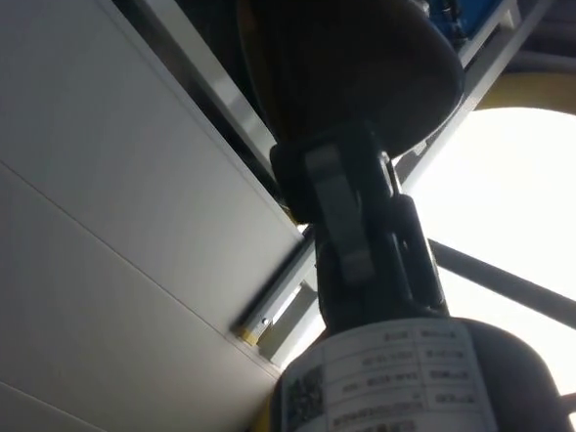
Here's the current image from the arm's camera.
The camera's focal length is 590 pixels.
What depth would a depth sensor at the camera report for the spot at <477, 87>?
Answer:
2.07 m.
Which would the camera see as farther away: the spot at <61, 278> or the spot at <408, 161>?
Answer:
The spot at <408, 161>.
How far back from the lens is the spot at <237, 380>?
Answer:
1.74 m.
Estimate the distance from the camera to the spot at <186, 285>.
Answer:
1.53 m.
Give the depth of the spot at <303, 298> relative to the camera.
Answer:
1.72 m.
